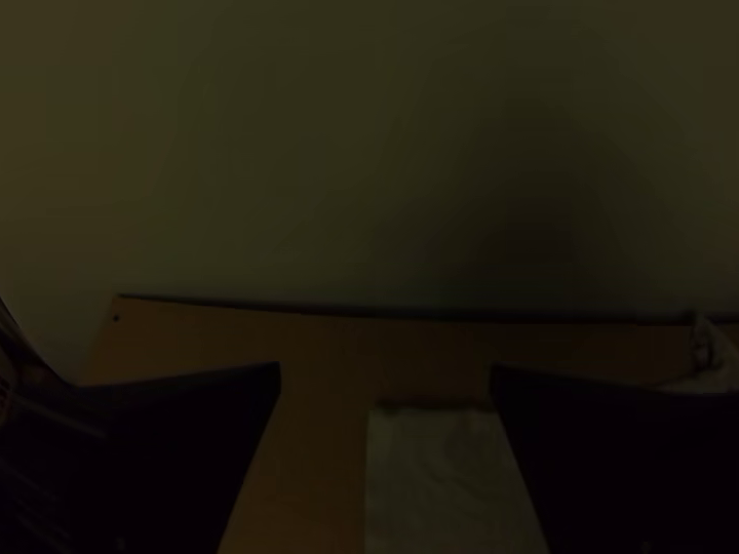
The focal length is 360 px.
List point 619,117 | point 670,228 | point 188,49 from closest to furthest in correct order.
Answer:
point 188,49 < point 619,117 < point 670,228

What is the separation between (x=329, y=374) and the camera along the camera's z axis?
0.940ft

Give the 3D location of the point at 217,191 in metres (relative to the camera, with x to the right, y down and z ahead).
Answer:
(-0.115, -0.065, 0.245)

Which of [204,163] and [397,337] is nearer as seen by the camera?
[204,163]

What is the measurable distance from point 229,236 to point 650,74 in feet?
1.16

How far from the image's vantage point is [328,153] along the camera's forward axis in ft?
0.74

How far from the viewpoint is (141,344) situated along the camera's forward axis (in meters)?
0.29

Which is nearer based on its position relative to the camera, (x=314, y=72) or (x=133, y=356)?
(x=314, y=72)

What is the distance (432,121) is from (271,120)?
10.3cm

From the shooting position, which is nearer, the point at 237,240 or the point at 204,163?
the point at 204,163

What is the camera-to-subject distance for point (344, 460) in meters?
0.24

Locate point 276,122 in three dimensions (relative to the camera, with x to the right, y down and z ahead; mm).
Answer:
(-60, -99, 207)

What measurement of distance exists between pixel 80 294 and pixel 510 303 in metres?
0.51

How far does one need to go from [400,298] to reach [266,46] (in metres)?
0.25

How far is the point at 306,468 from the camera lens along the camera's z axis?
0.761 feet

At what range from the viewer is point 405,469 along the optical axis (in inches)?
9.25

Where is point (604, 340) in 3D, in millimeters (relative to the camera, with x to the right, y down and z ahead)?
(254, 69, 322)

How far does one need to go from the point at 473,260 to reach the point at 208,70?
25.8 centimetres

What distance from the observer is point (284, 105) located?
19.9 cm

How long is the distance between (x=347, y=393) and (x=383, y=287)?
10.5 centimetres

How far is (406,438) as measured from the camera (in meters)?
0.25

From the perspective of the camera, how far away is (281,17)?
15.5 centimetres

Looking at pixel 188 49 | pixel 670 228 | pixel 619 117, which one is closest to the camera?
pixel 188 49
